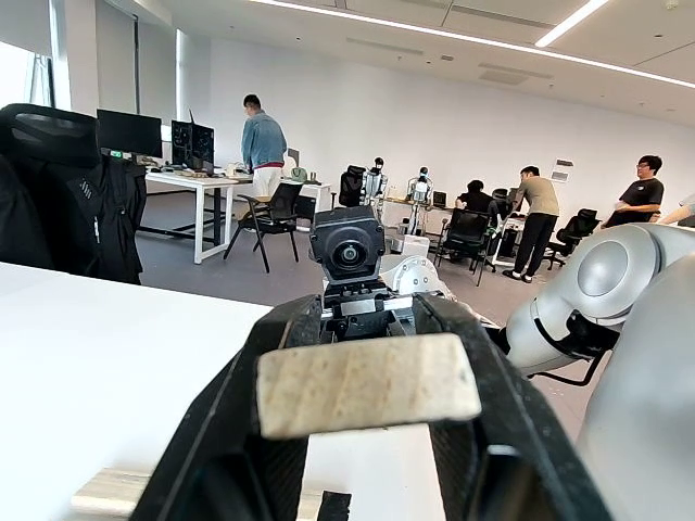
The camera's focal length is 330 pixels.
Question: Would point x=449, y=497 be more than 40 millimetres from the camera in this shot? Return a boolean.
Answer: true

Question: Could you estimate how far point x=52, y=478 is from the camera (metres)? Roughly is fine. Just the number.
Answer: 0.29

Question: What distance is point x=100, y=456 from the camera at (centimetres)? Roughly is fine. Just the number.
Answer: 32

